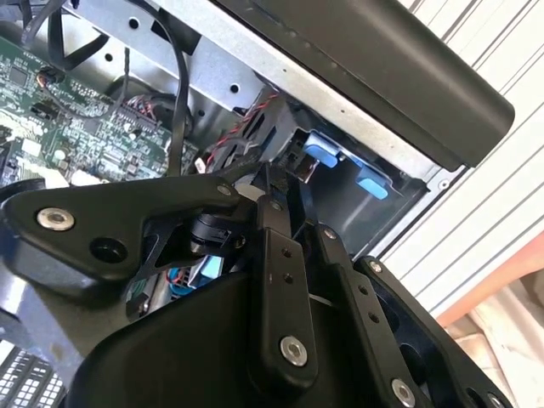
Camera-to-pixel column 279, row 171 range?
145 mm.
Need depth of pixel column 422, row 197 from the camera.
159 mm.
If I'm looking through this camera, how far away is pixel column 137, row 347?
58 mm.
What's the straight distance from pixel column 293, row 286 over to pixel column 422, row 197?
105 mm.
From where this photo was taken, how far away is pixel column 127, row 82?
271 mm.
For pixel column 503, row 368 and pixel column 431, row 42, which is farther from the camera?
Pixel column 503, row 368.
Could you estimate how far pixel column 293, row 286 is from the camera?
82 mm.
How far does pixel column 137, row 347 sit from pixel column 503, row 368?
700 mm.
